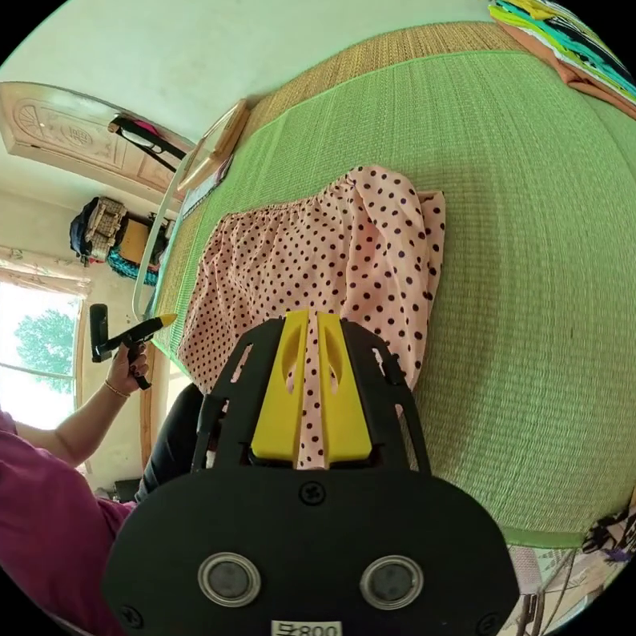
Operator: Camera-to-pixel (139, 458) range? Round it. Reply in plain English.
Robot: From the viewpoint of this photo, pixel (139, 458) is 226 centimetres away.
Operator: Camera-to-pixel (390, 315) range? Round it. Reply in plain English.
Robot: From the viewpoint of this photo, pixel (390, 315) is 20 centimetres away.
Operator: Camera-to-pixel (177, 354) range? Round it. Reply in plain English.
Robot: From the viewpoint of this photo, pixel (177, 354) is 46 centimetres away.
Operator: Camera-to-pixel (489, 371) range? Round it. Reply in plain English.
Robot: From the viewpoint of this photo, pixel (489, 371) is 16 centimetres away.
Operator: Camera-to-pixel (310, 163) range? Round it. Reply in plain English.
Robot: From the viewpoint of this photo, pixel (310, 163) is 37 centimetres away.
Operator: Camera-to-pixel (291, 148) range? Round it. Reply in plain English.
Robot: From the viewpoint of this photo, pixel (291, 148) is 42 centimetres away.
